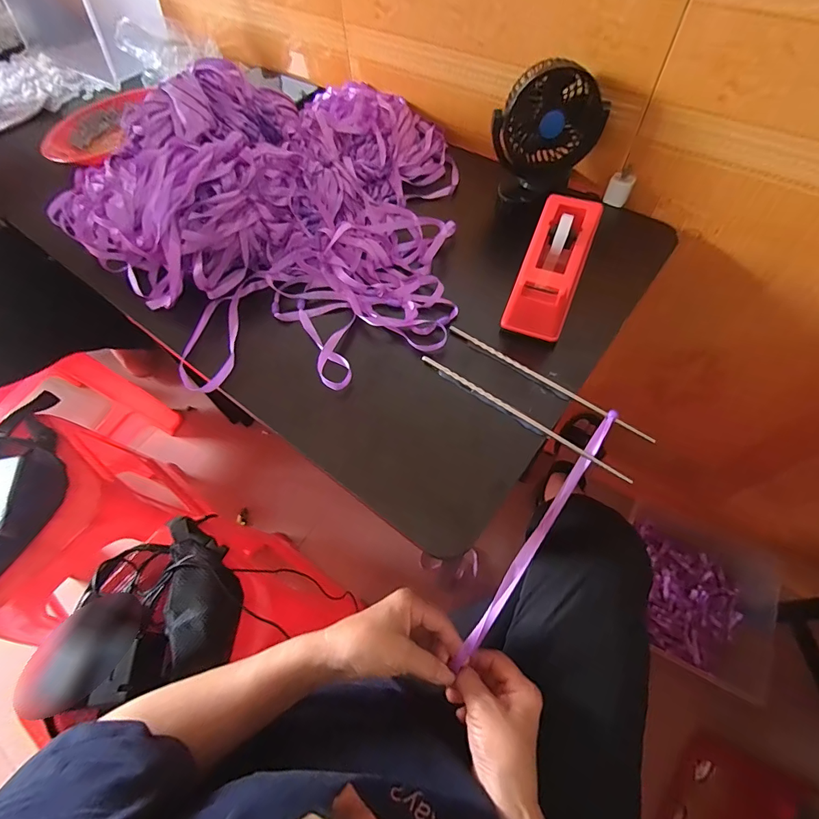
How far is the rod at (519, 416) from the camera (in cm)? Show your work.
Opposite edges: (421, 358), (631, 484)
Real size ≈ 23.3 cm
Size in the image = √((631 - 421)² + (484 - 358)²) = 245 px
Focal length ≈ 420 px
Depth = focal length × real size / size in the image = 420 × 23.3 / 245 = 39.9 cm
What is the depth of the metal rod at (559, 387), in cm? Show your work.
Opposite edges: (449, 329), (655, 443)
Real size ≈ 23.2 cm
Size in the image = √((655 - 449)² + (443 - 329)²) = 235 px
Depth = focal length × real size / size in the image = 420 × 23.2 / 235 = 41.5 cm
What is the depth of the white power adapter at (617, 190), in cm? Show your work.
Opposite edges: (628, 169), (611, 207)
Real size ≈ 5.2 cm
Size in the image = √((628 - 611)² + (207 - 169)²) = 42 px
Depth = focal length × real size / size in the image = 420 × 5.2 / 42 = 52.0 cm
